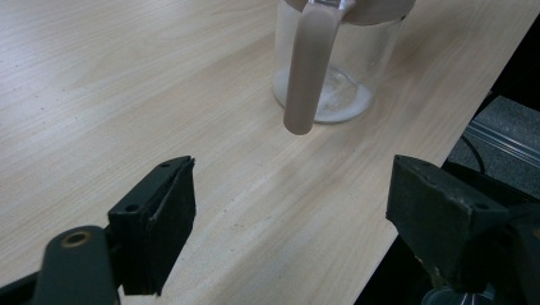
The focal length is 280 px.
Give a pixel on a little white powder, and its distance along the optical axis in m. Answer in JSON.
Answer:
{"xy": [345, 107], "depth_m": 0.195}

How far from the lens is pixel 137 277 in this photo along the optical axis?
0.220ft

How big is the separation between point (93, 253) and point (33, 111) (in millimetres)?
200

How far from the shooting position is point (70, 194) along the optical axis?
16.0 centimetres

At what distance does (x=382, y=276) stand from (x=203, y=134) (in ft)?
0.461

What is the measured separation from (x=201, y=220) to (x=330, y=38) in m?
0.115

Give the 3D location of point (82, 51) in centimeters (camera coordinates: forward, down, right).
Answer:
(24.6, -9.0, -16.7)

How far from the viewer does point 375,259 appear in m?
0.146

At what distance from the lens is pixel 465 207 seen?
0.065 metres

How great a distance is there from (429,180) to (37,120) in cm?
24.0

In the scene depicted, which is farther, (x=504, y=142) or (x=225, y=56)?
(x=504, y=142)

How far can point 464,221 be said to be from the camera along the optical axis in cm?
6.5

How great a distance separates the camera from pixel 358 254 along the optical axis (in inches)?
5.80

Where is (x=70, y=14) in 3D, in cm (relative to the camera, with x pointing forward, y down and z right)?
(28.3, -14.2, -20.5)

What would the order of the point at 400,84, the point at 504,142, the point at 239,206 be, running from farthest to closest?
the point at 504,142, the point at 400,84, the point at 239,206

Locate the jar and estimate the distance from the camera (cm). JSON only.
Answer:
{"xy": [345, 69], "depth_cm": 17.0}

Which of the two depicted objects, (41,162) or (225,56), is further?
(225,56)

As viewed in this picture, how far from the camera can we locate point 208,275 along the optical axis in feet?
0.450

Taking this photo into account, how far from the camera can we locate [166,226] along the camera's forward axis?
2.96 inches
